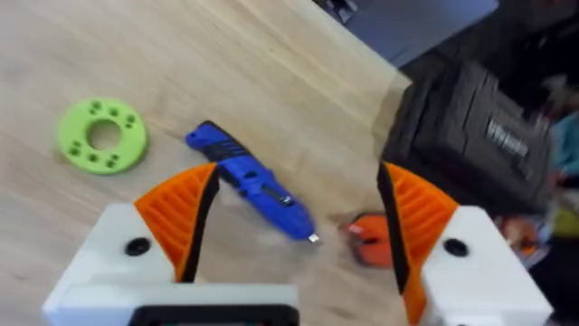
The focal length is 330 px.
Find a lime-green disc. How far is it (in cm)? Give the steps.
Position in the image: (107, 161)
Edge pixels: (102, 98), (102, 173)
Apparent span = 173 - 98 = 75 px
Physical span ≈ 8.7 cm
Depth = focal length · physical span / apparent span = 330 · 8.7 / 75 = 38.3 cm
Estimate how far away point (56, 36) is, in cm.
38.6
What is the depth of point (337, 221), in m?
0.499
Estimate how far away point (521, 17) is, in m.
2.240
